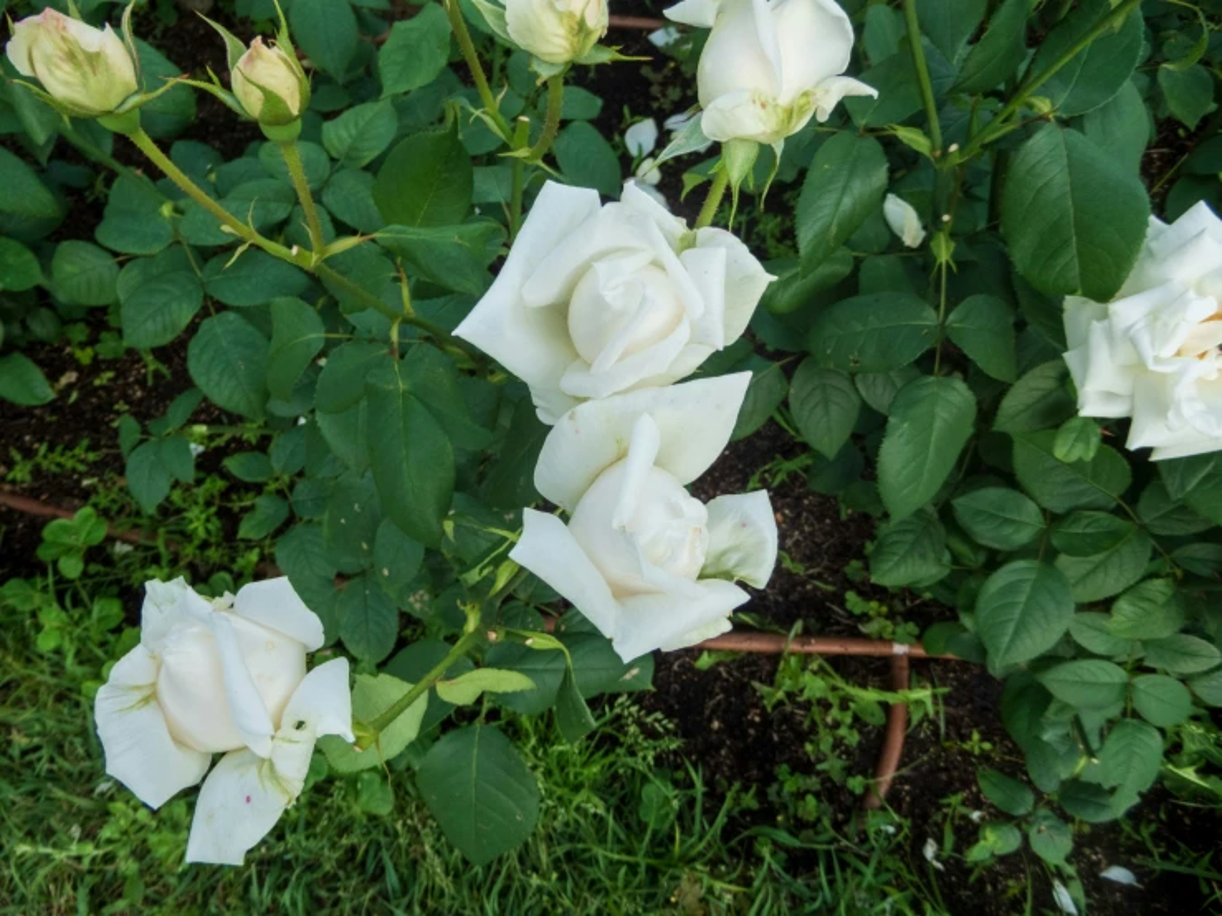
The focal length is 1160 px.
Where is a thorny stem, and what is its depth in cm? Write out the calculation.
Location: (425, 682)
Endpoints: (372, 731), (480, 632)
Size in the image = √((480 − 372)² + (731 − 632)²) = 147 px
True size ≈ 4.9 cm
Depth = focal length × true size ÷ size in the image = 1160 × 4.9 ÷ 147 = 38.7 cm
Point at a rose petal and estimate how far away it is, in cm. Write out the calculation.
Location: (143, 733)
Endpoints: (116, 662), (167, 799)
Size in the image = √((167 − 116)² + (799 − 662)²) = 146 px
True size ≈ 4.4 cm
Depth = focal length × true size ÷ size in the image = 1160 × 4.4 ÷ 146 = 35.0 cm
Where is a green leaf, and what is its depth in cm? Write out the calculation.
Location: (409, 458)
Endpoints: (387, 374), (432, 544)
Size in the image = √((432 − 387)² + (544 − 374)²) = 176 px
True size ≈ 6.5 cm
Depth = focal length × true size ÷ size in the image = 1160 × 6.5 ÷ 176 = 42.8 cm
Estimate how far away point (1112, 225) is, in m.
0.410
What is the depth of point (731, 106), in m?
0.329
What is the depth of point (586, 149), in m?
0.604
